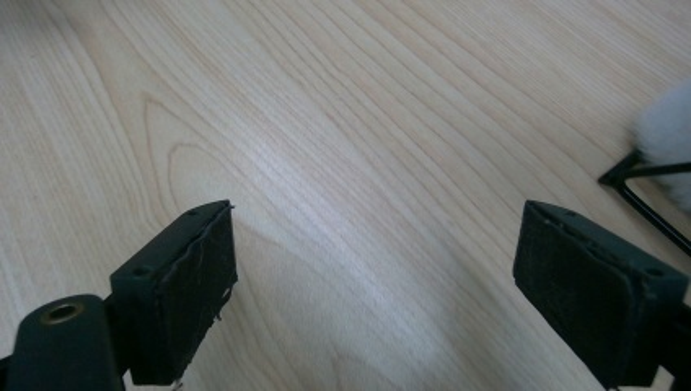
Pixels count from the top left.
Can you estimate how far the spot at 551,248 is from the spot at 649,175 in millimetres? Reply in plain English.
distance from the spot at 649,175 to the spot at 551,248 is roughly 88 mm
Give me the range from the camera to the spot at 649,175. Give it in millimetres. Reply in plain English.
From the lens, the spot at 649,175 is about 132 mm away.
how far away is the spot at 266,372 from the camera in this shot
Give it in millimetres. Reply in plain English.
The spot at 266,372 sits 105 mm from the camera.
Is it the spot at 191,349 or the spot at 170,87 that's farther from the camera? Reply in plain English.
For the spot at 191,349 versus the spot at 170,87, the deeper object is the spot at 170,87.
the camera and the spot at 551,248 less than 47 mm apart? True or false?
False
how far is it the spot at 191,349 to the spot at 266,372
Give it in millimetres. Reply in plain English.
The spot at 191,349 and the spot at 266,372 sit about 42 mm from each other.
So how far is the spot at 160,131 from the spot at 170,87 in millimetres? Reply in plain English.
Measured point to point, the spot at 160,131 and the spot at 170,87 are 24 mm apart.
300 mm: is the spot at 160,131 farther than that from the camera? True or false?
False
